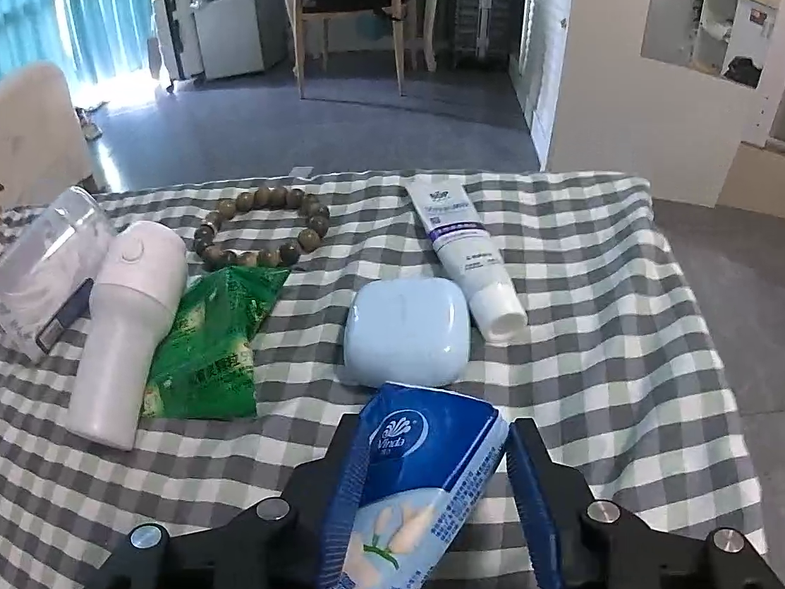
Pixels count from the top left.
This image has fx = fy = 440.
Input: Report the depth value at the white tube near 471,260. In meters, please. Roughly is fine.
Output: 0.19 m
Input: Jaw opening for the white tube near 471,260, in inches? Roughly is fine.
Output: 1 in
